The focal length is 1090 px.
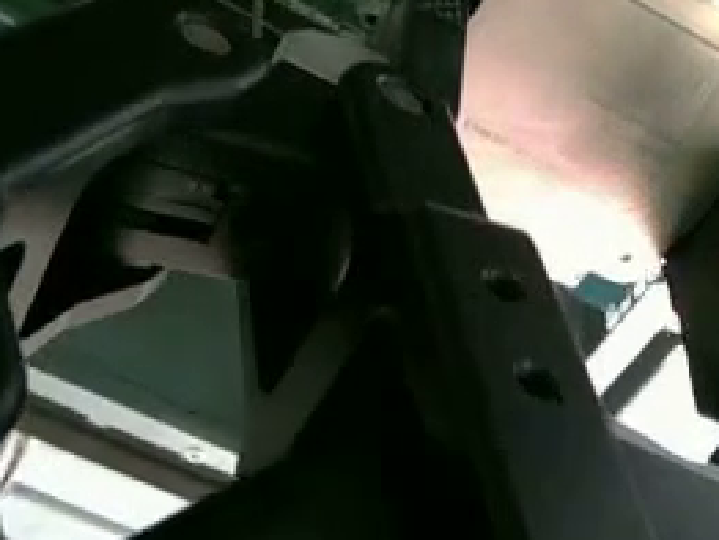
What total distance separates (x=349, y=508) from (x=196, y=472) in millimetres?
198

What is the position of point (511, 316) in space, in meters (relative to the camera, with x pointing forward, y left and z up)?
(0.082, -0.012, -0.003)

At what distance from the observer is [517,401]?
7.5 centimetres

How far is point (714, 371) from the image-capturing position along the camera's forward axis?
13.1cm

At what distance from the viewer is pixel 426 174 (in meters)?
0.098

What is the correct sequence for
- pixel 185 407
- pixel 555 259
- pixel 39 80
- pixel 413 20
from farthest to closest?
pixel 185 407 > pixel 555 259 > pixel 413 20 > pixel 39 80

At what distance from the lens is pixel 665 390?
0.255 meters

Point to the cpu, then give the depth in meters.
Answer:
(610, 100), 0.137 meters

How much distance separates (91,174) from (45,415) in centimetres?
17.7

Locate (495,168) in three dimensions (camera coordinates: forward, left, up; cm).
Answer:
(14.5, -1.8, 1.4)

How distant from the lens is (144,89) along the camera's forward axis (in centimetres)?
9.6

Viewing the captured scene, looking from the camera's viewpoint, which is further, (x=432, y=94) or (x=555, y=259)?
(x=555, y=259)

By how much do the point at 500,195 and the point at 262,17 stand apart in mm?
213

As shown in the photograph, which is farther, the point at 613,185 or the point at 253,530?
the point at 613,185

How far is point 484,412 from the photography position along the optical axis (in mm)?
73

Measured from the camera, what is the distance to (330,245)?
104 millimetres

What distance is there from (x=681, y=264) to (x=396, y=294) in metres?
0.074

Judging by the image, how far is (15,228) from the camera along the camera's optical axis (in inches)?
3.42
